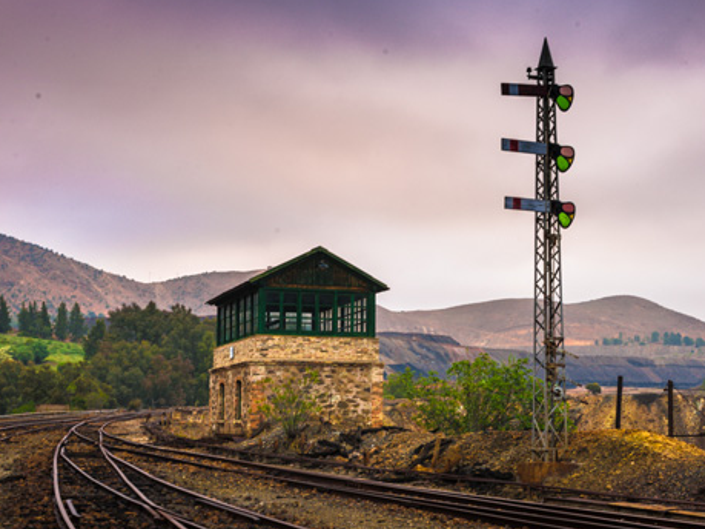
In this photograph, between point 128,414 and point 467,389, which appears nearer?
point 467,389

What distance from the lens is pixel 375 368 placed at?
33872 millimetres

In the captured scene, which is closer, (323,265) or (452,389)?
(452,389)

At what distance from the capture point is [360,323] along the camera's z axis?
115ft

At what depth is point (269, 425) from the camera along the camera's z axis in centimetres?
3248

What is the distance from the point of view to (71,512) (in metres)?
12.6

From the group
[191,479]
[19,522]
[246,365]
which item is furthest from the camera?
[246,365]

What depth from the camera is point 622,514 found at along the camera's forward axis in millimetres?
13702

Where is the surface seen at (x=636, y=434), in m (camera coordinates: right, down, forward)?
(7.67, 4.59, 20.54)

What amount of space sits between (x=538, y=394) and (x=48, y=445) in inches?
753

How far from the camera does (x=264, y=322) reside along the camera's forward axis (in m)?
33.8

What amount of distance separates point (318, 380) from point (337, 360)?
1196 millimetres

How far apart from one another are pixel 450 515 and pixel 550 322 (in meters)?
7.48

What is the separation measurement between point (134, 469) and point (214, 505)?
7144 millimetres

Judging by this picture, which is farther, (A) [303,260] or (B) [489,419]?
(A) [303,260]

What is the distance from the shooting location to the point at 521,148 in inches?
775

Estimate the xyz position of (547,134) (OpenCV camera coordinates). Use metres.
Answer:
(5.09, -3.37, 20.24)

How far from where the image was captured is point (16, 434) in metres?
35.1

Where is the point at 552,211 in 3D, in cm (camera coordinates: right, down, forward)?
(513, -135, 1983)

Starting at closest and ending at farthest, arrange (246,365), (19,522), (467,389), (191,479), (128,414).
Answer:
1. (19,522)
2. (191,479)
3. (467,389)
4. (246,365)
5. (128,414)

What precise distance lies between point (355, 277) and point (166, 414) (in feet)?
115

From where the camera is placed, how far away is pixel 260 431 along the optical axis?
3242cm

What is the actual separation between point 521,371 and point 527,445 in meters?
6.61
